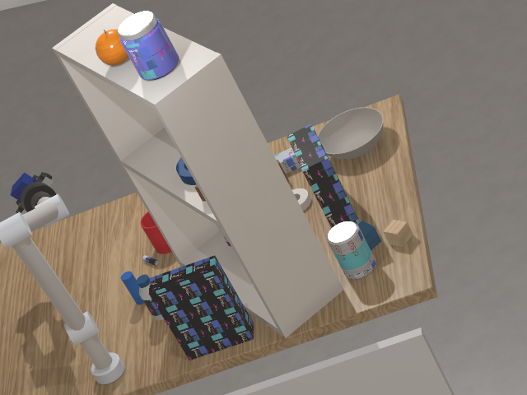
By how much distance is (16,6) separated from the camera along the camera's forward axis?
24.712 ft

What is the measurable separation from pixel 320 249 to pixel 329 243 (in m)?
0.041

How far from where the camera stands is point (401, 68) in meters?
5.870

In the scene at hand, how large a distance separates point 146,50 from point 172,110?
5.01 inches

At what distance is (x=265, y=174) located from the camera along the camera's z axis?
348.6 centimetres

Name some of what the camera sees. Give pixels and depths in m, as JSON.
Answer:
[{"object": "cube", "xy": [398, 233], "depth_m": 3.701}, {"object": "bowl", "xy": [352, 132], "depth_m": 4.125}]

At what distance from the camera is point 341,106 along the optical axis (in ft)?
19.169

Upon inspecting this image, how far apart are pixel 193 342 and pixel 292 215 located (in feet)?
1.226

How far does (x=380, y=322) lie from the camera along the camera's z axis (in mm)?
4892

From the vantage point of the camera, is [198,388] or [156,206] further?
[198,388]

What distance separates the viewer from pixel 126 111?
3.788 m

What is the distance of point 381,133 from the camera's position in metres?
4.089

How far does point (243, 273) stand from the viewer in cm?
385.6

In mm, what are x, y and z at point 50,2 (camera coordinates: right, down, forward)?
(-923, -848, 7432)

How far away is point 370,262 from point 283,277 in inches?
8.42

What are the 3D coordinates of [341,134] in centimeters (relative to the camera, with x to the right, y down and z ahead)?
(18.7, -15.2, 412.6)

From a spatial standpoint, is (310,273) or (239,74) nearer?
(310,273)

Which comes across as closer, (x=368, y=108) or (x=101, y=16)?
(x=101, y=16)
